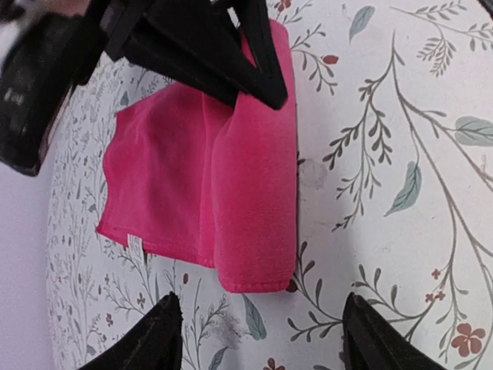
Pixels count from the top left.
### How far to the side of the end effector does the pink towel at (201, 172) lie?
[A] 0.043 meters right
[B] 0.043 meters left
B

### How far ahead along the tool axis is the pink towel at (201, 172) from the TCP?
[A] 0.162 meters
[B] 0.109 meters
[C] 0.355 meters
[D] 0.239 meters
B

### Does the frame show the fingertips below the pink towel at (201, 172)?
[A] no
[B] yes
B

